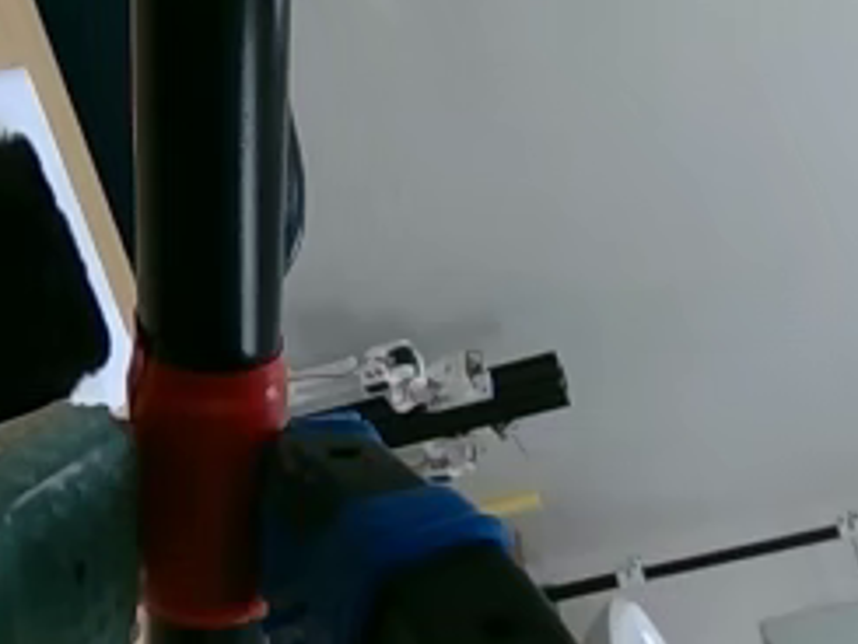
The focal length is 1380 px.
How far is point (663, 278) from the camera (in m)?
2.029
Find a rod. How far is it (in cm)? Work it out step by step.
Location: (204, 120)
Edges: (138, 434), (271, 434)
Size in pixels = 271 - 138 = 133 px
True size ≈ 1.1 cm
Depth = focal length * true size / size in pixels = 1380 * 1.1 / 133 = 11.4 cm
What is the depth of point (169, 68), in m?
0.103
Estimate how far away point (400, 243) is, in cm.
192.3
